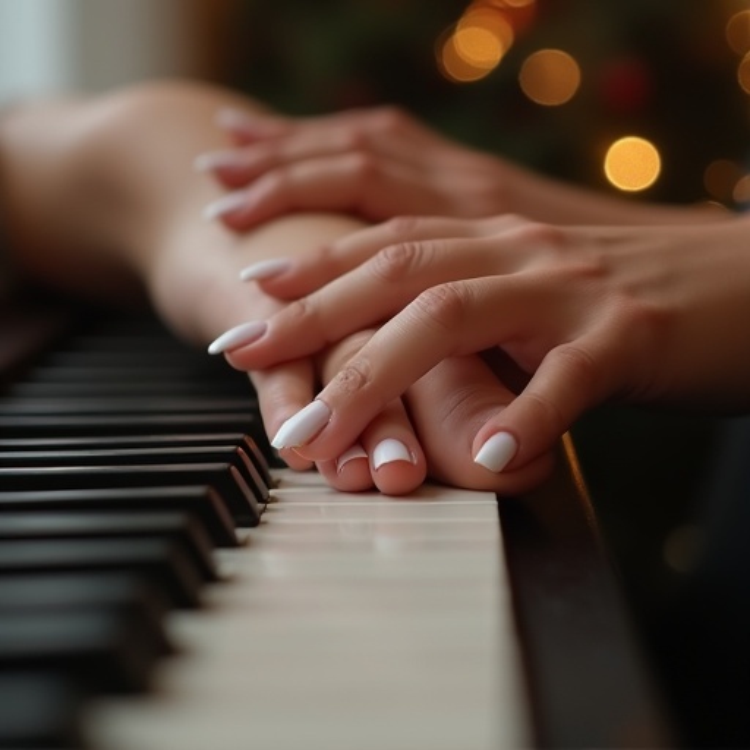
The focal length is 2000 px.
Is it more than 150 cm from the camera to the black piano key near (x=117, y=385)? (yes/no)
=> no
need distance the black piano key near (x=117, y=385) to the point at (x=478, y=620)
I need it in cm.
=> 28.3 cm
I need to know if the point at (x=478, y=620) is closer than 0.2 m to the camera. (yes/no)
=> no
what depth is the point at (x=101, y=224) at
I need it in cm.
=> 90.4 cm
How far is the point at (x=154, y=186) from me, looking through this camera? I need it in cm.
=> 86.4 cm
